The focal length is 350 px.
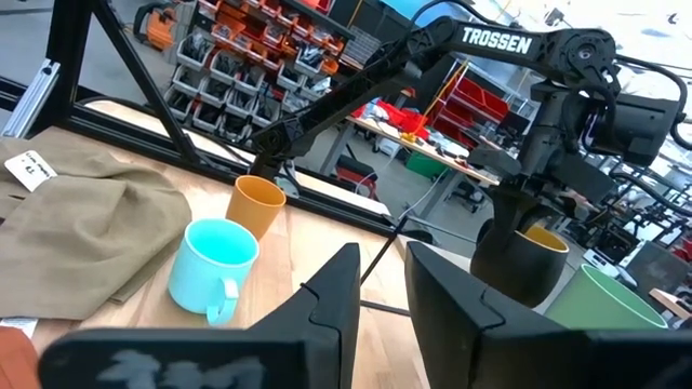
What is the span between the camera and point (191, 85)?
6.745ft

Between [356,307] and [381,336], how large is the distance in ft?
1.609

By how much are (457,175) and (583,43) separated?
2812 mm

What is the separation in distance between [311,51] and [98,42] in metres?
2.294

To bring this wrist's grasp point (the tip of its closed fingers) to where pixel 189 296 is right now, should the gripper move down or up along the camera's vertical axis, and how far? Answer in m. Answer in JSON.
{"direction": "down", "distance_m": 0.096}

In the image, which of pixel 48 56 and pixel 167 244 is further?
pixel 48 56

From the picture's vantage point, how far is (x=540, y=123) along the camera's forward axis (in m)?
0.430

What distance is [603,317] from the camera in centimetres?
33.2

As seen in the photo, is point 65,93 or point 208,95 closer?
point 65,93

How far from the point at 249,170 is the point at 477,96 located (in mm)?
4639

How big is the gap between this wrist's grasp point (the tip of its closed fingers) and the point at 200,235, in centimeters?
35.9

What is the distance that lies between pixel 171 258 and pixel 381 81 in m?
0.401

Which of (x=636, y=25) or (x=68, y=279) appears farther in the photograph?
(x=636, y=25)

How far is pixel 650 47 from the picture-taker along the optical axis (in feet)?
12.957

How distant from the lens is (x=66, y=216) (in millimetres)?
402

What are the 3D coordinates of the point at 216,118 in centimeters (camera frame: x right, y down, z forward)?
(-82.3, -49.0, 218.4)

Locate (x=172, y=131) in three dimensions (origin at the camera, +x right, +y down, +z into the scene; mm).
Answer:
(-312, -116, 618)

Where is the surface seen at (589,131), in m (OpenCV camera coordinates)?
(0.291, -0.078, 0.413)

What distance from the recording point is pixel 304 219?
2.373 ft

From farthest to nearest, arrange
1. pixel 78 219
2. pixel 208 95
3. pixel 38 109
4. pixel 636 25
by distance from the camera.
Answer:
pixel 636 25, pixel 208 95, pixel 38 109, pixel 78 219

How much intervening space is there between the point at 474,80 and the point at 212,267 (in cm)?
519.7

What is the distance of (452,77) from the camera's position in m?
4.667

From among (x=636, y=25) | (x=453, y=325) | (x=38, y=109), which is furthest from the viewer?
(x=636, y=25)

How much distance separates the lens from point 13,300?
0.323 meters

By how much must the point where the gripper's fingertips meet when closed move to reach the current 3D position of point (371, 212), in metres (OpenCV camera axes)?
(0.049, 0.022, 0.756)

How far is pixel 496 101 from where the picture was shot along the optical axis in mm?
4772

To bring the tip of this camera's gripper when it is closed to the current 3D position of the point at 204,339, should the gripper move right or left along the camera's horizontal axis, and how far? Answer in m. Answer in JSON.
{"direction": "left", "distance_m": 0.025}
